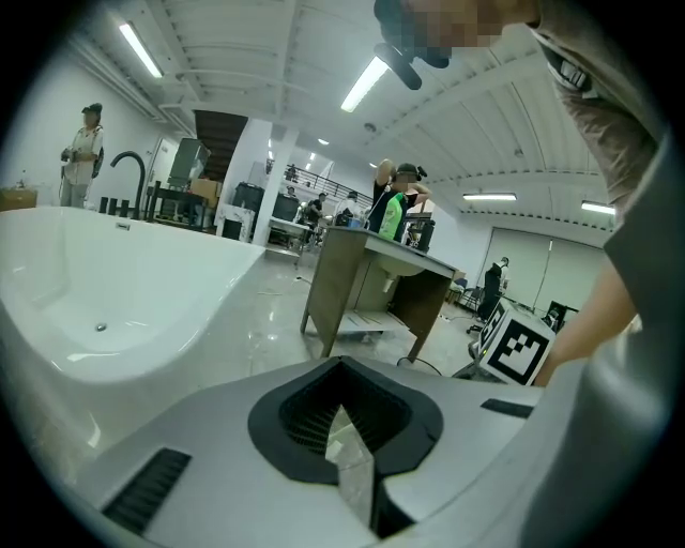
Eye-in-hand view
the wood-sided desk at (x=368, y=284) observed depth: 125 centimetres
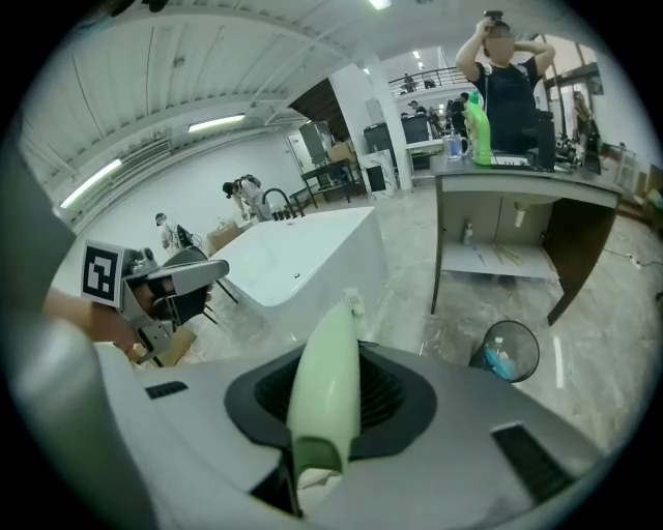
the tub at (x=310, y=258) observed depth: 63 centimetres
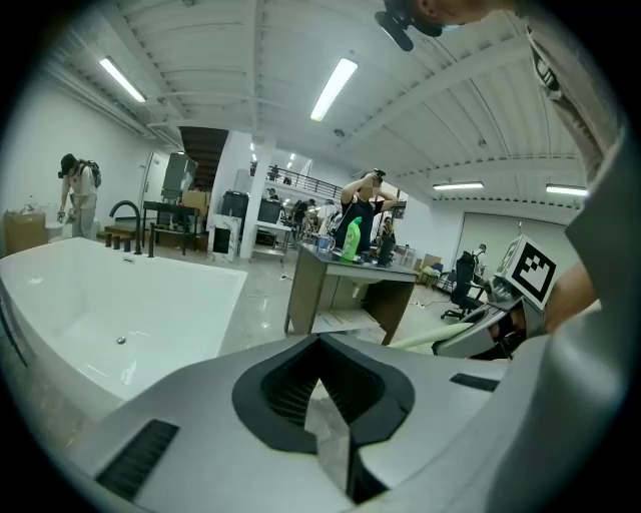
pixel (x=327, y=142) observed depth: 298 centimetres
